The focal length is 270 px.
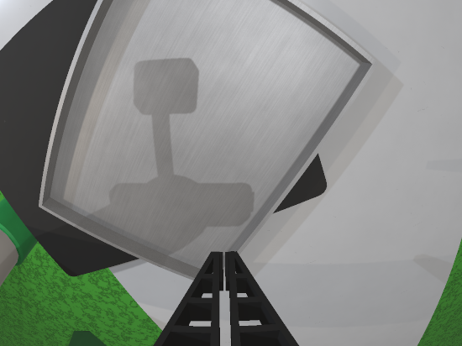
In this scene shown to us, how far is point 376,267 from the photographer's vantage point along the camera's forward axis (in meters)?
0.330

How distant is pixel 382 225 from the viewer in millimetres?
295

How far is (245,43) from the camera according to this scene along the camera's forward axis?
0.202m

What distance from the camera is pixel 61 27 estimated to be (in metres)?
0.188

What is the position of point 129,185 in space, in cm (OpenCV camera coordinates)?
(-10.2, 1.3, 25.8)

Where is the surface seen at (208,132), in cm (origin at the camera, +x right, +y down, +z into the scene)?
(-2.0, -3.6, 23.6)

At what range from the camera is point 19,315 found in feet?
5.431

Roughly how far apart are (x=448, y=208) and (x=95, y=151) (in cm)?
44.5

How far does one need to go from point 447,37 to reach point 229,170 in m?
0.275

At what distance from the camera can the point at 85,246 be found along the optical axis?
30.0 cm

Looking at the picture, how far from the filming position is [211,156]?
0.246 meters

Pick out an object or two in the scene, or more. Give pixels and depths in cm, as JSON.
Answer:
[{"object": "tray", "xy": [194, 112], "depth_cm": 22.8}]

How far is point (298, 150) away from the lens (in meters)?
0.245

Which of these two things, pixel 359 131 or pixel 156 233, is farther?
pixel 156 233

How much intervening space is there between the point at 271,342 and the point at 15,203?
0.347 meters

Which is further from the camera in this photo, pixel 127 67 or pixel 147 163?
pixel 147 163

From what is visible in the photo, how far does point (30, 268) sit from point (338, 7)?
196.3 cm
